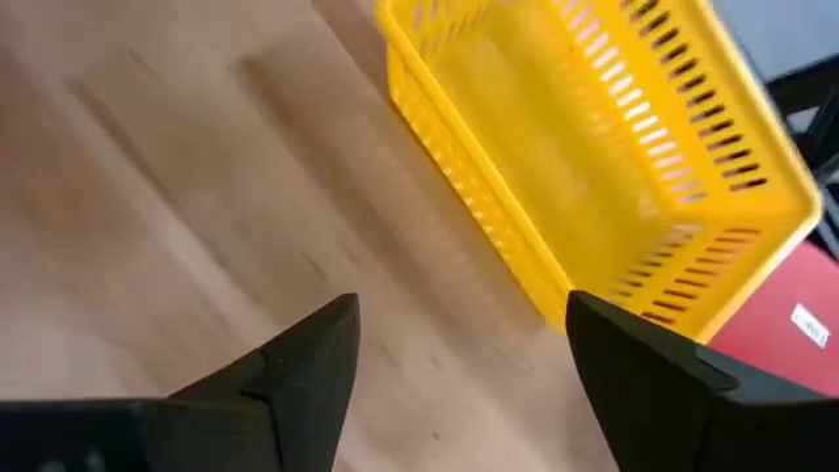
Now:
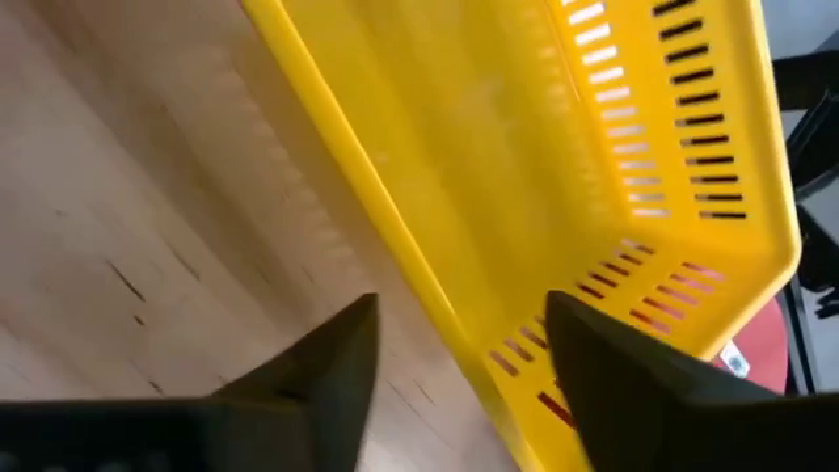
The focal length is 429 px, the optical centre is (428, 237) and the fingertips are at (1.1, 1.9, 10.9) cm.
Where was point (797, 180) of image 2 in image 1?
[817, 161]
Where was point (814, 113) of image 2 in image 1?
[826, 107]
